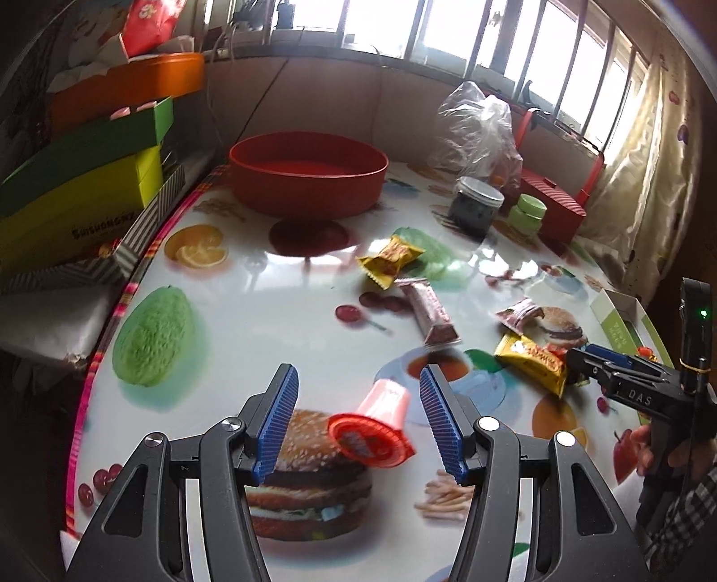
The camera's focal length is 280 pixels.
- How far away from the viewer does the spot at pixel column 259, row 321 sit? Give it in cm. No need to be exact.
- It's 20 cm away.
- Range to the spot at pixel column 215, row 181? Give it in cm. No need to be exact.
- It's roughly 35 cm from the lens.
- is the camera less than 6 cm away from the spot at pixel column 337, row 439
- No
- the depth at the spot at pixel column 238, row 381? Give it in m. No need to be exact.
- About 0.16 m.
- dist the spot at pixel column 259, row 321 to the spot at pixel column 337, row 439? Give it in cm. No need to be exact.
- The distance is about 11 cm.
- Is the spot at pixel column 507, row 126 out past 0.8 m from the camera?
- No
